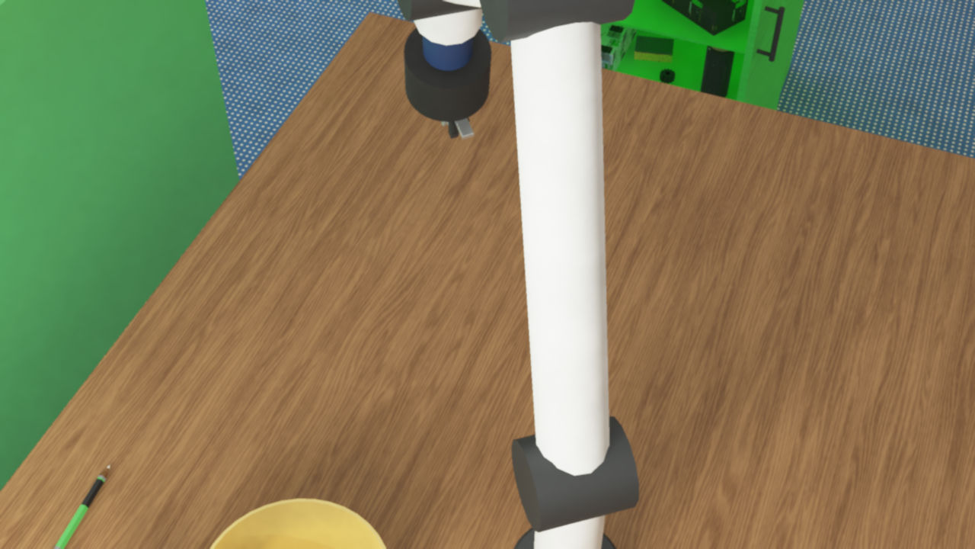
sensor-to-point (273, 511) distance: 118 centimetres
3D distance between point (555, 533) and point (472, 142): 68 centimetres
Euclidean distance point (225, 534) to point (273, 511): 5 centimetres
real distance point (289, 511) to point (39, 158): 74 centimetres
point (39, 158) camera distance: 169 centimetres
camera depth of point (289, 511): 118 centimetres
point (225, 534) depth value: 115 centimetres
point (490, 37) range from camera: 303 centimetres
